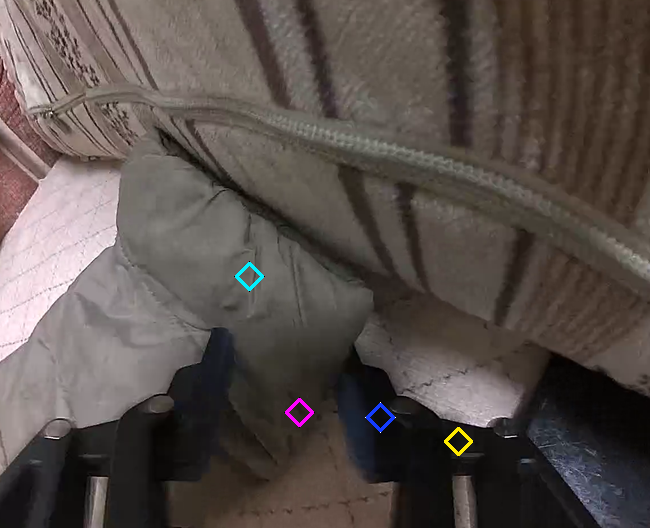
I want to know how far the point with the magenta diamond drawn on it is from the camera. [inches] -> 4.2 inches
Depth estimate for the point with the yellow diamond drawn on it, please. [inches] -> 2.5 inches
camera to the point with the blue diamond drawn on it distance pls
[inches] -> 2.9 inches
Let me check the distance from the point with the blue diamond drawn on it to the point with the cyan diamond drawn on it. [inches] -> 2.2 inches
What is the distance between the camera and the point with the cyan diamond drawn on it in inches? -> 4.1 inches
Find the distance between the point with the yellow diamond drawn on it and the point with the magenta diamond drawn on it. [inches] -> 2.3 inches
